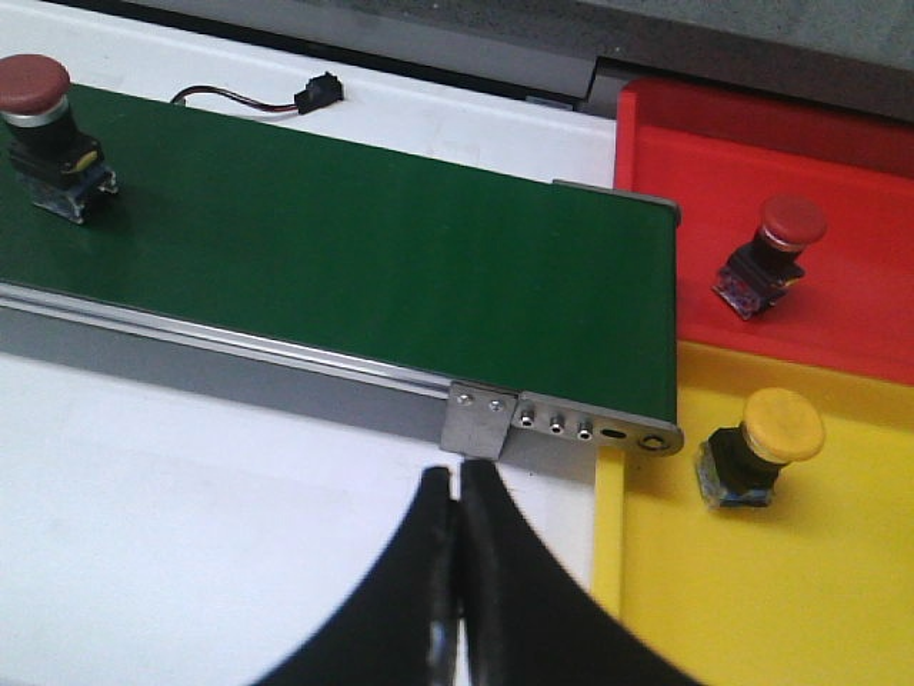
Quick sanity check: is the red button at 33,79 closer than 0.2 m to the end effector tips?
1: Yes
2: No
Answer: 2
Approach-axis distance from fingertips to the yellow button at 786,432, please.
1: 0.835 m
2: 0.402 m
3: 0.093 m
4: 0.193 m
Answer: 4
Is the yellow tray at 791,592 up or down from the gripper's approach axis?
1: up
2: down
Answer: 2
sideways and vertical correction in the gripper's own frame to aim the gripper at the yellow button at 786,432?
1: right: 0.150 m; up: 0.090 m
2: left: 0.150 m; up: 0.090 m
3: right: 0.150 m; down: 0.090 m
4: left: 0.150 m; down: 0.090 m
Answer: 3
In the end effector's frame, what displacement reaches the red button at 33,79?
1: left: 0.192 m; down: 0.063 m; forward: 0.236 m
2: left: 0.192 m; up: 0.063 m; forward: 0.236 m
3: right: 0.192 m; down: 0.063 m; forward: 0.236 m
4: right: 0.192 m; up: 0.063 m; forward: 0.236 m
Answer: 2
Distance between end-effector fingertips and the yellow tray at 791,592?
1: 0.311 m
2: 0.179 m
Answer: 1
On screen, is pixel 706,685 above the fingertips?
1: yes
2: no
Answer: 2
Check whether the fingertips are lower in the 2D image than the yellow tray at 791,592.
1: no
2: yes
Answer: 1
